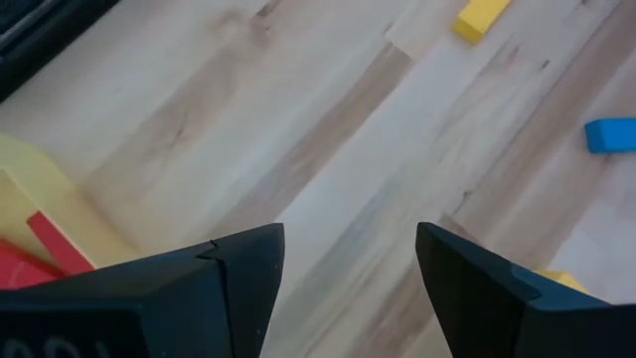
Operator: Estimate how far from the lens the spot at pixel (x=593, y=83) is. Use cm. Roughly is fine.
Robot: 27
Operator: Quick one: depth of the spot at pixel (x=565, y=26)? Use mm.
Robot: 277
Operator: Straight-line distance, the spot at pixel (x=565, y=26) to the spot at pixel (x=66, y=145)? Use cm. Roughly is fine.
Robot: 43
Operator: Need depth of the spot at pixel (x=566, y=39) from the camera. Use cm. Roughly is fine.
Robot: 27
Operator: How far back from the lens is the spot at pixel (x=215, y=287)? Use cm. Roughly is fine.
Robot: 6
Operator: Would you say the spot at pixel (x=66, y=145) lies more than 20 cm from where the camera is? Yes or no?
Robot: yes
